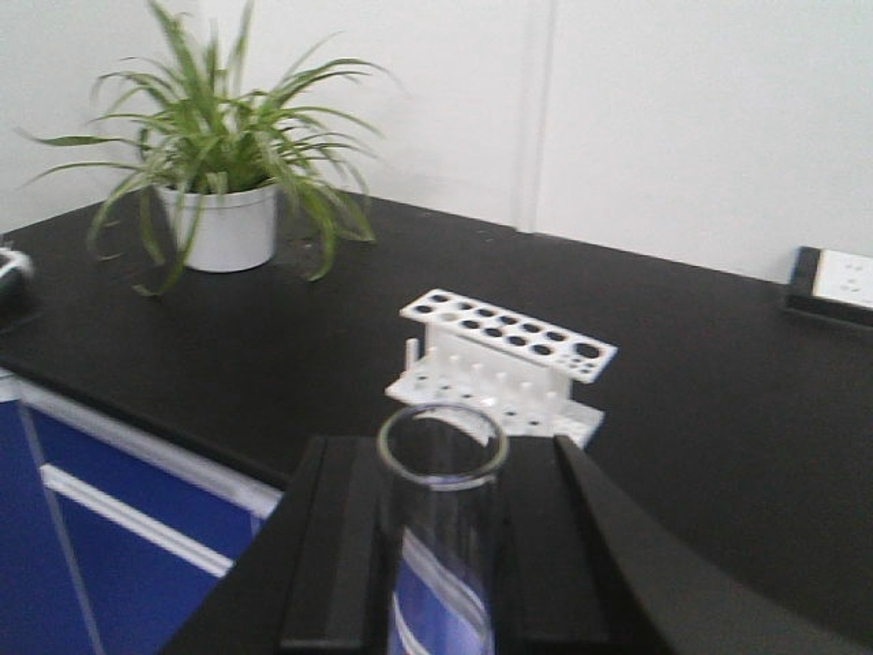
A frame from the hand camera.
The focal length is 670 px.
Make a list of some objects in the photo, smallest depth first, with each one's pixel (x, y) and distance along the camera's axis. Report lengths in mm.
- white test tube rack: [517, 369], 697 mm
- black and white device: [17, 268], 897 mm
- potted spider plant: [217, 154], 933 mm
- black and white device: [834, 284], 966 mm

